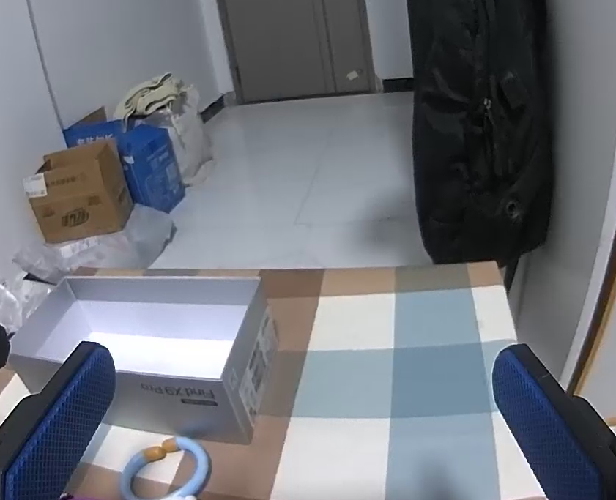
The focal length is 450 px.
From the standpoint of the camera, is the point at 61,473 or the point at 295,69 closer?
the point at 61,473

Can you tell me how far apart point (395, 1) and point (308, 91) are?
0.72 m

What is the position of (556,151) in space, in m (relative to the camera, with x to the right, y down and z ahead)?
(0.282, -0.107, 0.449)

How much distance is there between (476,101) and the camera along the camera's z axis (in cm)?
42.0

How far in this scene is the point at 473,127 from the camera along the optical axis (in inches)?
17.33

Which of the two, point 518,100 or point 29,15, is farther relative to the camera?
point 29,15

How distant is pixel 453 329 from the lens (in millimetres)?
315

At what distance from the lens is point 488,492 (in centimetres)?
20.3

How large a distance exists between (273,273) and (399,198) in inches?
39.77

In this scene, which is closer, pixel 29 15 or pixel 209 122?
pixel 29 15

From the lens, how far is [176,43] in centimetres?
201.1

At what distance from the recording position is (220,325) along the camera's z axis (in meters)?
0.34

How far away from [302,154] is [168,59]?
848mm

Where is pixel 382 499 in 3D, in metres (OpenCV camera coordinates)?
(0.040, 0.136, 0.216)

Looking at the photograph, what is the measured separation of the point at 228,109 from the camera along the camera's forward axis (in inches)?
99.97

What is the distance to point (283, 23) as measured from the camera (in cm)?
228.2

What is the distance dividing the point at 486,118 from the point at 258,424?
36.1 centimetres
